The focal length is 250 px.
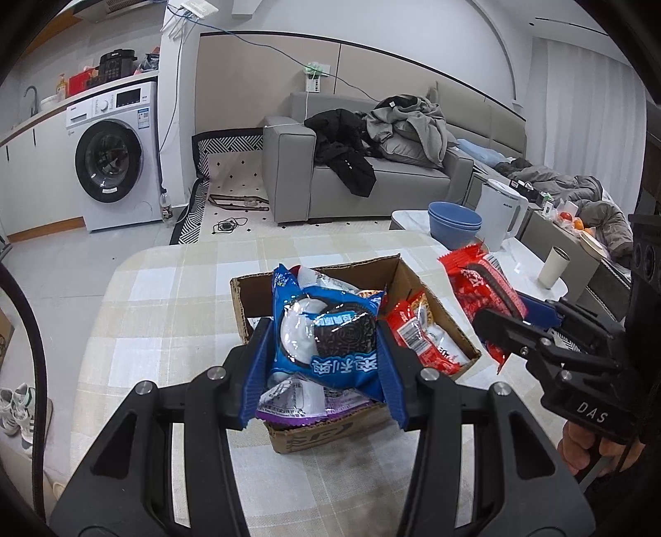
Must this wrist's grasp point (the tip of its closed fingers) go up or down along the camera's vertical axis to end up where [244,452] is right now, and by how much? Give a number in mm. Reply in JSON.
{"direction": "down", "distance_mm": 176}

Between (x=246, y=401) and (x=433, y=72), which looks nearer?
(x=246, y=401)

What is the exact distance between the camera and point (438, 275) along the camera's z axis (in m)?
0.496

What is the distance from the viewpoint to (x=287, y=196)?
146.3cm

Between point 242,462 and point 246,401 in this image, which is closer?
point 246,401

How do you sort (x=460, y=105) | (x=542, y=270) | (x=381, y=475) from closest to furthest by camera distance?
(x=381, y=475) → (x=542, y=270) → (x=460, y=105)

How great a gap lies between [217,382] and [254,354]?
0.022 metres

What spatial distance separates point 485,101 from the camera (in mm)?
2407

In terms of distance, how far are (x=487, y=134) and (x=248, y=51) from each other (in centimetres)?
313.7

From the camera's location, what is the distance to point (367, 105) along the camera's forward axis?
1983 mm

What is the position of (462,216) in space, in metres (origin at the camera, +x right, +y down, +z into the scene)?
(0.491, -0.162, 0.812)

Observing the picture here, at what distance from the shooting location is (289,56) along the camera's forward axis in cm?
159.3

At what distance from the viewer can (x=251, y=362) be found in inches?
3.35

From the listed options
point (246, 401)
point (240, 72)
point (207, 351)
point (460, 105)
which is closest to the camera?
point (246, 401)

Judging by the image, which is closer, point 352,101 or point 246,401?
point 246,401

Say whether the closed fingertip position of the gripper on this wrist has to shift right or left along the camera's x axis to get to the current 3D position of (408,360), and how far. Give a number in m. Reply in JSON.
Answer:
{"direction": "right", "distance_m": 0.032}

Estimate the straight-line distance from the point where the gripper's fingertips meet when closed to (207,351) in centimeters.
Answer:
27.3

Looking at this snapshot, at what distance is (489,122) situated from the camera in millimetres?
2608

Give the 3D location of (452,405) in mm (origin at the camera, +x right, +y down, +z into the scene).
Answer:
(38, 43, 61)

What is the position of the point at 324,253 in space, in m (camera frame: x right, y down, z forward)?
(-0.001, -0.018, 0.527)

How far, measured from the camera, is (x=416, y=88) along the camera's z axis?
209.4cm

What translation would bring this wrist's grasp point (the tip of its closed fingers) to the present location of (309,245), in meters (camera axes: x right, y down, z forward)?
(-0.033, -0.068, 0.411)

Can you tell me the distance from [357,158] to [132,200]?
1.555 meters

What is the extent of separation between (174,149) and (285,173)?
77.5 cm

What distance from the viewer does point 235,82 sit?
161.2cm

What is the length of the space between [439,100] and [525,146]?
7.849 ft

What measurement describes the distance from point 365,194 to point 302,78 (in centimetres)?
124.7
